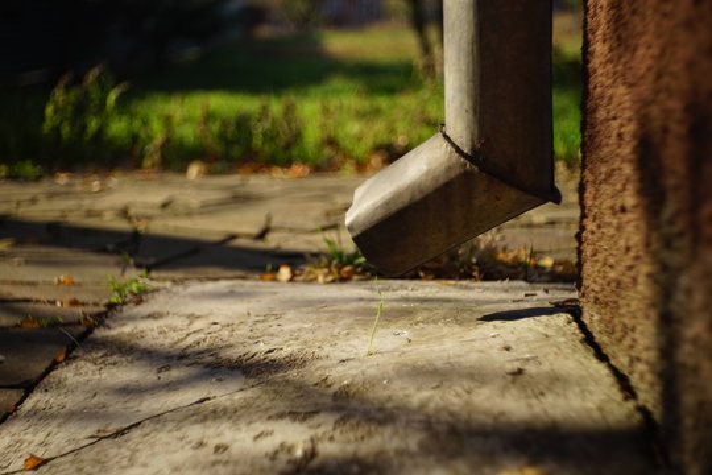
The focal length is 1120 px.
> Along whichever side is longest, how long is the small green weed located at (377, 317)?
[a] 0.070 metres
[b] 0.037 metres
[a]
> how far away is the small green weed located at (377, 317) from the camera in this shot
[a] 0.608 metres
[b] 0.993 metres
[b]
